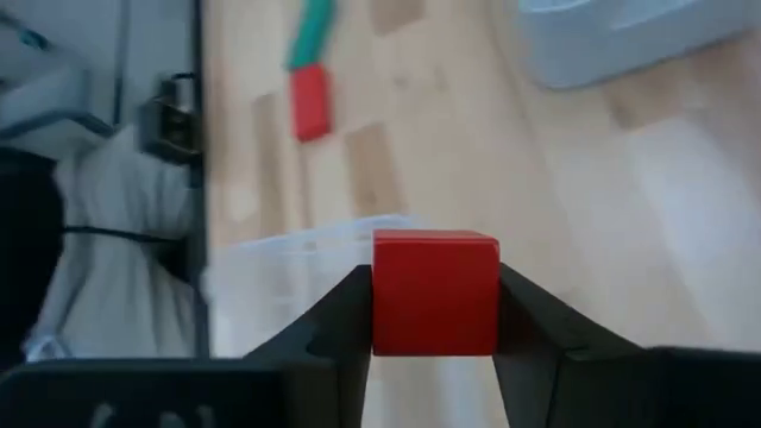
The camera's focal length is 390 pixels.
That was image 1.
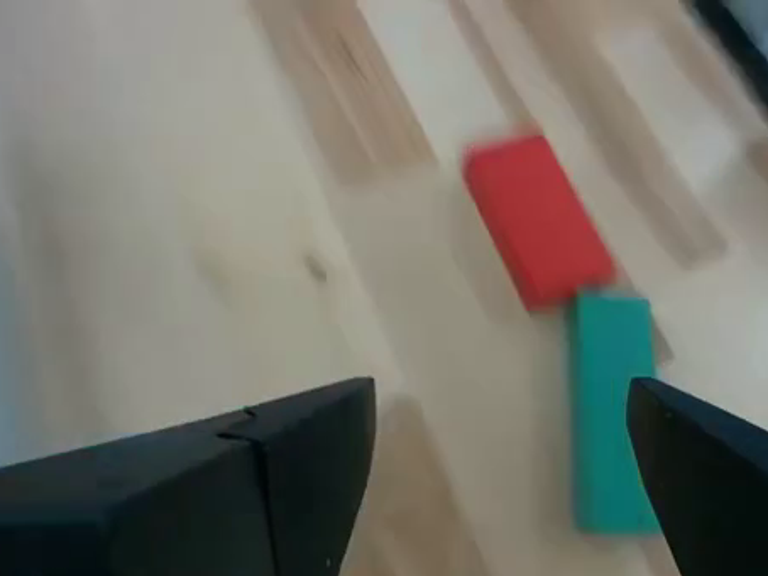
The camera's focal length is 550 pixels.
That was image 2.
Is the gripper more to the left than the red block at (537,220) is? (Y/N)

Y

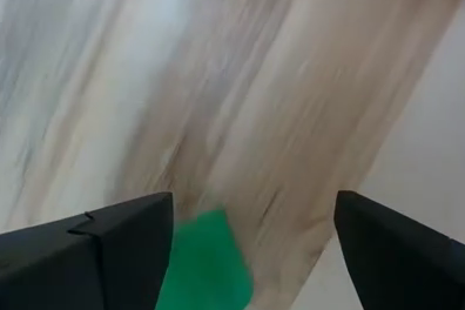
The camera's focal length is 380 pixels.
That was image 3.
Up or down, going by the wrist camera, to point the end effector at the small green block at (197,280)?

down

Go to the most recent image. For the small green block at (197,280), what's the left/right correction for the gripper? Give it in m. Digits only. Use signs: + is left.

+0.017

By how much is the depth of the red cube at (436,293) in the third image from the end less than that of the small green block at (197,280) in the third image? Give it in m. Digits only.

0.030

